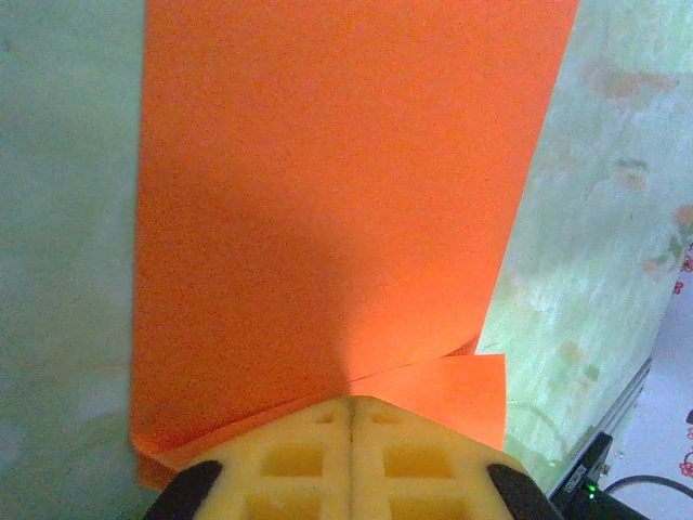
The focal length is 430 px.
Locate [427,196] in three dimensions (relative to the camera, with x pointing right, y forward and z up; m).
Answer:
(0.017, 0.092, 0.014)

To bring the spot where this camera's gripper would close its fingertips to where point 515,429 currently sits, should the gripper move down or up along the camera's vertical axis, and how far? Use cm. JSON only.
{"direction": "down", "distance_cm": 4.9}

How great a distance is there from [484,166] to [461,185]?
0.033 ft

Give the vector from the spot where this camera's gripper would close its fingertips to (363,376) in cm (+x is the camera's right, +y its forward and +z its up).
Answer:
(0.3, 0.0, 0.4)

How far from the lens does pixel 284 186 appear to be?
6.5 centimetres

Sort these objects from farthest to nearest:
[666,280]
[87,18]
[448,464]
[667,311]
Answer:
[667,311]
[666,280]
[448,464]
[87,18]

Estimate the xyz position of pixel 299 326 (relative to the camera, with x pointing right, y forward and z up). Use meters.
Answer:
(-0.008, 0.077, -0.012)

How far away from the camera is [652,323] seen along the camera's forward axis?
45.6 cm

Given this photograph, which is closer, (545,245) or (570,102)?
(570,102)

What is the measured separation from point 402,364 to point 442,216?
3.8 cm

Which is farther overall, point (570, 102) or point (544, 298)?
point (544, 298)

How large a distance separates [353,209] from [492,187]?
0.05 metres

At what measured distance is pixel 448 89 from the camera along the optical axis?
3.41 inches

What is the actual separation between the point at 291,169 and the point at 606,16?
129 mm

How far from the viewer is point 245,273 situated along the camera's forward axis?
6.5 centimetres

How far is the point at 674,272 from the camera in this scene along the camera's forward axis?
46.5 cm

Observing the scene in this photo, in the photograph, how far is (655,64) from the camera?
7.26 inches

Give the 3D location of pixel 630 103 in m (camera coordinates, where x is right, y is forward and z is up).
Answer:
(0.119, 0.177, 0.066)

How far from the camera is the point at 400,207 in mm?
87

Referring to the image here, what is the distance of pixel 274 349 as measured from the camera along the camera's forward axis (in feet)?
0.24

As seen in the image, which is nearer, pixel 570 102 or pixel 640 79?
pixel 570 102

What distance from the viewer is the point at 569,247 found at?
0.569 ft

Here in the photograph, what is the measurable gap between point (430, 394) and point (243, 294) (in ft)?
0.23

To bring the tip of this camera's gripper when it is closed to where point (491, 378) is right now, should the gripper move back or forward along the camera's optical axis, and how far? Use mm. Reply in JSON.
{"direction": "forward", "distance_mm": 32}

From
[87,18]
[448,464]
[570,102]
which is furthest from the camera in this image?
[570,102]

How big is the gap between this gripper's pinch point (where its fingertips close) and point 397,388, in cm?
1.6

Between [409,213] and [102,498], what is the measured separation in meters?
0.07
